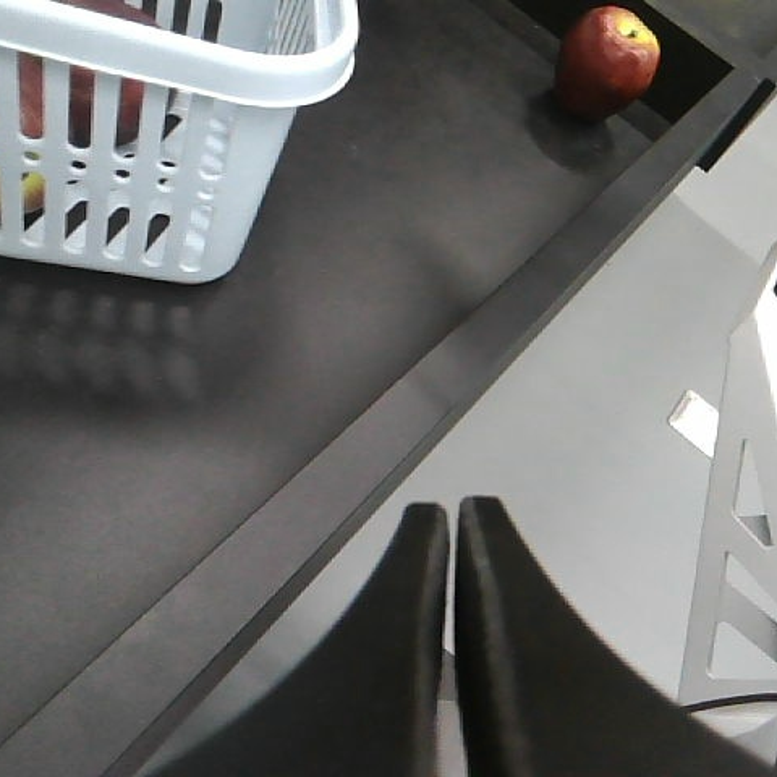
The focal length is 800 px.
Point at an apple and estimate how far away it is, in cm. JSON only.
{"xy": [607, 63], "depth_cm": 59.7}
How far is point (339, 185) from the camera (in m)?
0.49
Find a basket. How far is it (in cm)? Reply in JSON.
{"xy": [146, 186], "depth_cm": 32.7}
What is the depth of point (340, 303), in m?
0.43
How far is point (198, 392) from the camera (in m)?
0.37
